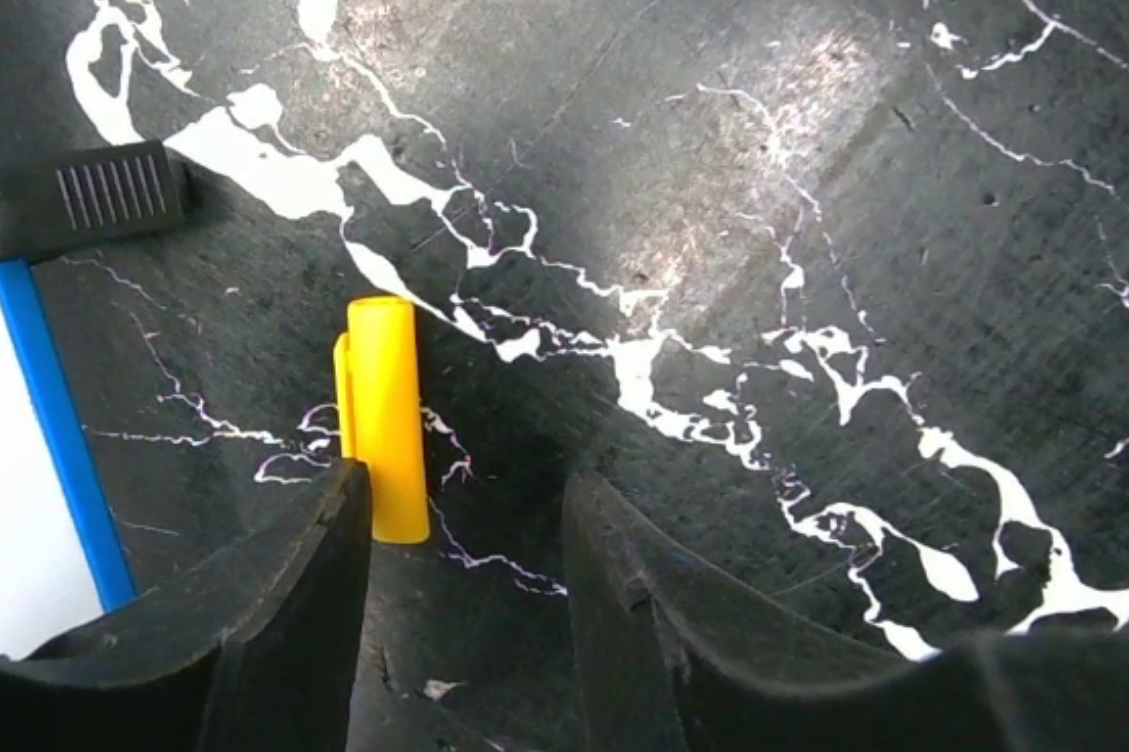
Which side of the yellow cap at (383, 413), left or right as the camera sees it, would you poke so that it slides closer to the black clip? right
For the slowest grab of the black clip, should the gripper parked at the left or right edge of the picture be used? right
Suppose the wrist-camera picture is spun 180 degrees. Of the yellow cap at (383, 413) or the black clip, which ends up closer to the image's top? the yellow cap
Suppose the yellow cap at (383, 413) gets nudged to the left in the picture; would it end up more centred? no
